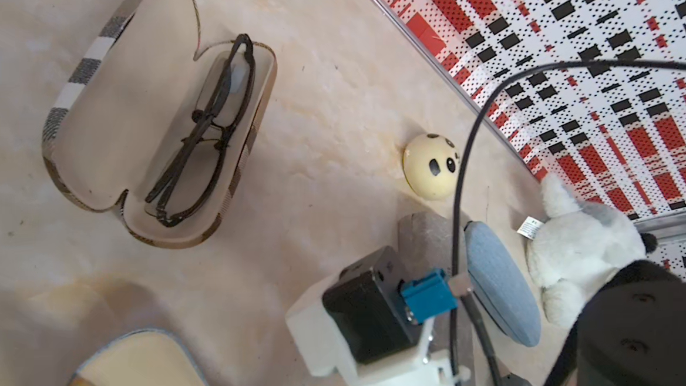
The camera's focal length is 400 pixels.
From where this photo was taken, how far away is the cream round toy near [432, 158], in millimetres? About 404 mm
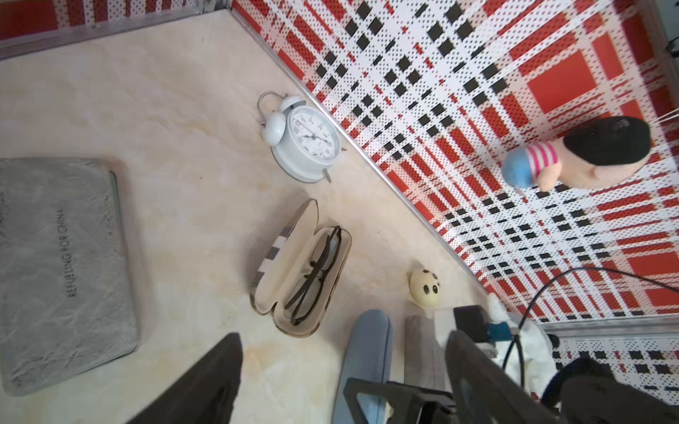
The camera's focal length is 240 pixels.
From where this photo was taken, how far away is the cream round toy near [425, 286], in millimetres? About 461 mm
